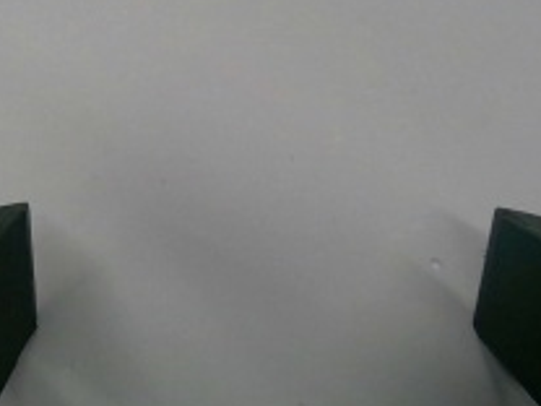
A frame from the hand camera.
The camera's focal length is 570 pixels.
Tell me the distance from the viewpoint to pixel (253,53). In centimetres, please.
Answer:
Approximately 13 cm.
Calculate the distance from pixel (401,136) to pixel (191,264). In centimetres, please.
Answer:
It's about 5 cm.
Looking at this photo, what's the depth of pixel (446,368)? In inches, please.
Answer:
The depth is 4 in.
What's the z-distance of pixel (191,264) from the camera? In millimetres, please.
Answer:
Pixel (191,264) sits about 107 mm away.
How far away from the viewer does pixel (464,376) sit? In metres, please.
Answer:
I'd say 0.09 m.
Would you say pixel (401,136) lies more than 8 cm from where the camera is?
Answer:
Yes
